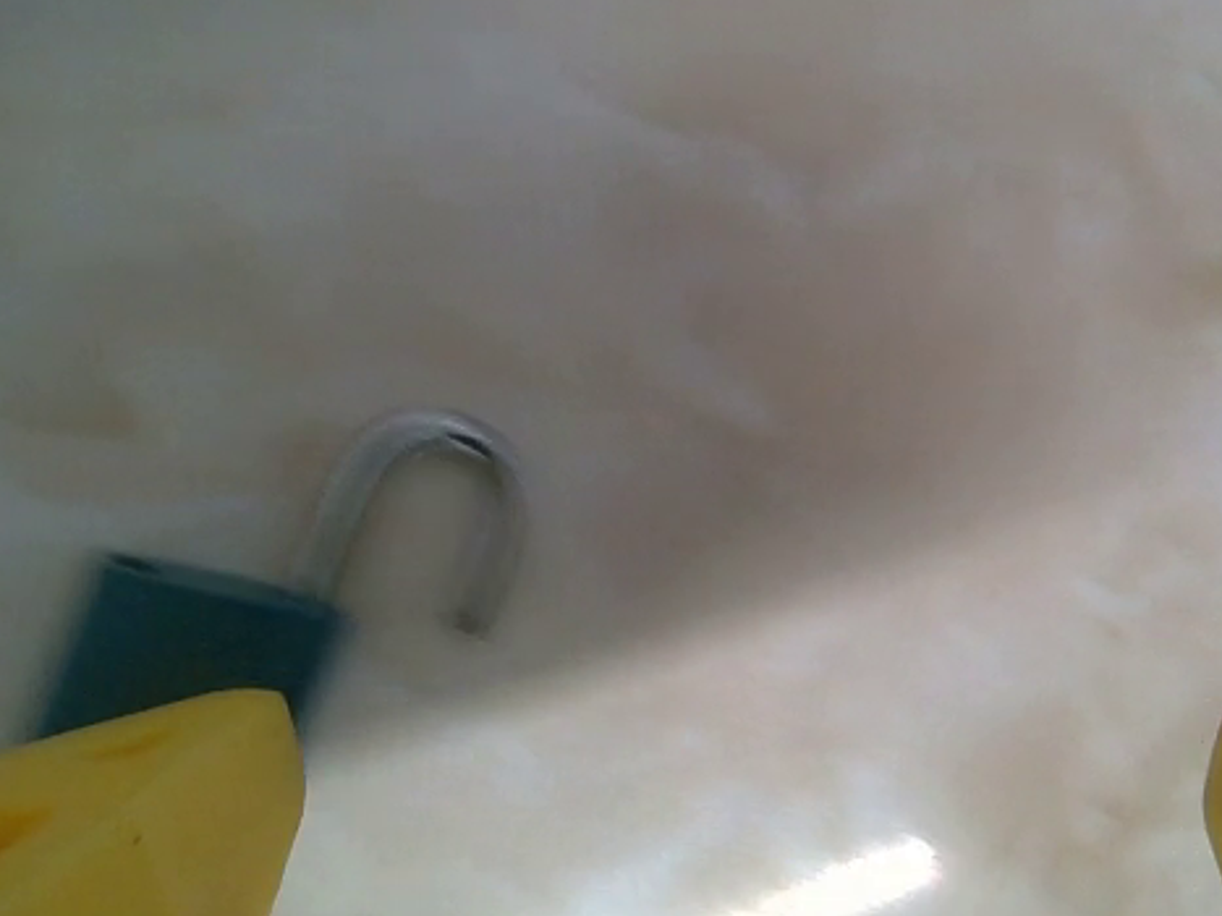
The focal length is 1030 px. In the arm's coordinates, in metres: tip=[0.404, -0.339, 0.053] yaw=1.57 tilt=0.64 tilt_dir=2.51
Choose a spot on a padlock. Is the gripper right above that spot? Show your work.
Padlock: pixel (189, 642)
Going straight down, the gripper lands at: (644, 671)
Error right in the picture ≈ -0.049 m
Error up in the picture ≈ 0.007 m
Picture right, in the arm's axes = (cos(yaw), sin(yaw)) = (cos(1.57), sin(1.57)) = (0.001, 1.000)
Picture up, in the arm's axes = (-sin(yaw), cos(yaw)) = (-1.000, 0.001)
Move = error right * picture right + error up * picture up = -0.049 * (0.001, 1.000) + 0.007 * (-1.000, 0.001) = (-0.007, -0.049) m
New position = tip + move = (0.404, -0.339) + (-0.007, -0.049) = (0.397, -0.388) m
Length of the move = sqrt((-0.007)^2 + (-0.049)^2) = 0.049 m
Lined up (within 0.02 m)? 0.049 >= 0.02, so no
